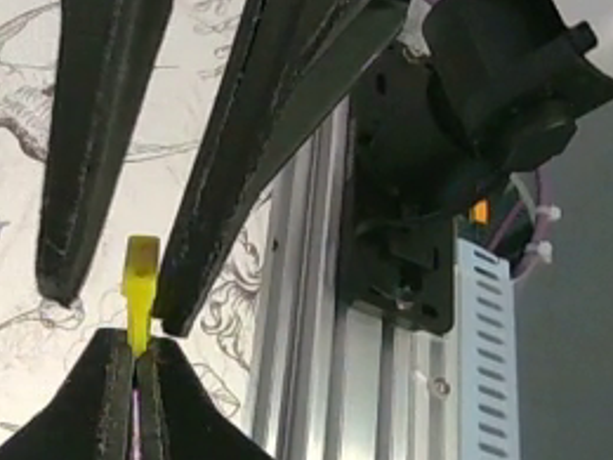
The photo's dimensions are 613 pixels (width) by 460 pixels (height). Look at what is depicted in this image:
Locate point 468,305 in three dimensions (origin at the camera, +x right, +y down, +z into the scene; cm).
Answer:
(8.8, 4.3, 54.0)

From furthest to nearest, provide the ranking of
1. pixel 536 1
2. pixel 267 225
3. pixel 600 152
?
pixel 600 152 → pixel 267 225 → pixel 536 1

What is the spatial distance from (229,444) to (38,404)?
0.31 m

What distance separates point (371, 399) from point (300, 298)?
0.203 feet

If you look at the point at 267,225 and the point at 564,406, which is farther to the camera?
the point at 564,406

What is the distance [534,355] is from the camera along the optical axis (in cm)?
55.1

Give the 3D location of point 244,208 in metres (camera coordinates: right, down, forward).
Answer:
(-0.009, -0.003, 0.133)

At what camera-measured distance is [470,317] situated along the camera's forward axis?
0.54 m

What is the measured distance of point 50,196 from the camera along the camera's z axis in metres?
0.13

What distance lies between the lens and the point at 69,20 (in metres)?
0.12

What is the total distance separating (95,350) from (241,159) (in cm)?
3.5

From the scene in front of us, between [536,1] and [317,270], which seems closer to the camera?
[536,1]

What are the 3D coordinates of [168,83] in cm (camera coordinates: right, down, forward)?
(-7.6, -8.0, 50.3)

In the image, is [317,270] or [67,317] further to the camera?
[317,270]

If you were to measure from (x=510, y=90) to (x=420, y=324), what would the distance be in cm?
13.3

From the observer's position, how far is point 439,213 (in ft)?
1.75

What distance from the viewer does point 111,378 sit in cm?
11.7

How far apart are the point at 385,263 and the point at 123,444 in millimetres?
418

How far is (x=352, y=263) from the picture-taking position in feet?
1.63

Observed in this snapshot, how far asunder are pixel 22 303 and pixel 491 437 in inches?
10.12

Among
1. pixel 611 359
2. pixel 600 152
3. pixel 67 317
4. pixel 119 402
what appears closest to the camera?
pixel 119 402

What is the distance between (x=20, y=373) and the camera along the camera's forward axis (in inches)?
15.06

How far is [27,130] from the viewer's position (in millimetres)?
440
